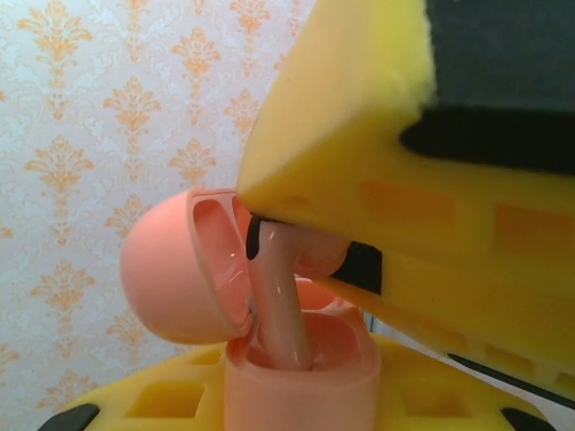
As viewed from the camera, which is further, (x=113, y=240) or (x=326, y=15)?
(x=113, y=240)

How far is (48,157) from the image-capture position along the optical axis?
401mm

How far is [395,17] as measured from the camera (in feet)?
0.11

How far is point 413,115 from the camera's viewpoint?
30 millimetres

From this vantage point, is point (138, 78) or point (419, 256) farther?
point (138, 78)

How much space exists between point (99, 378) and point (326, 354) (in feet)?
1.64

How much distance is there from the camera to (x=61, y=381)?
1.496ft

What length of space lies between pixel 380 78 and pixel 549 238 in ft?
0.07

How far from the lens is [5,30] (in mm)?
358

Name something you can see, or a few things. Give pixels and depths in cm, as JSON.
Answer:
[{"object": "pink earbud", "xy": [276, 310], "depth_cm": 6.1}]

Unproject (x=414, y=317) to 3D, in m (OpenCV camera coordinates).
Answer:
(0.022, 0.017, 0.073)

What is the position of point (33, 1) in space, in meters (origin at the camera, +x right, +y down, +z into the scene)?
(-0.222, -0.187, 0.366)

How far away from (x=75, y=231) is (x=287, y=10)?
0.37 metres

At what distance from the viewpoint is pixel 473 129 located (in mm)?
29

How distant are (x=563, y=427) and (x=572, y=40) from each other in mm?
695

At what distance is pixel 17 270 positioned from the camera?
0.41 metres

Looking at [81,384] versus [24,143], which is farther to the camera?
[81,384]

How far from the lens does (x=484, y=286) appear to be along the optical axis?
0.07 m
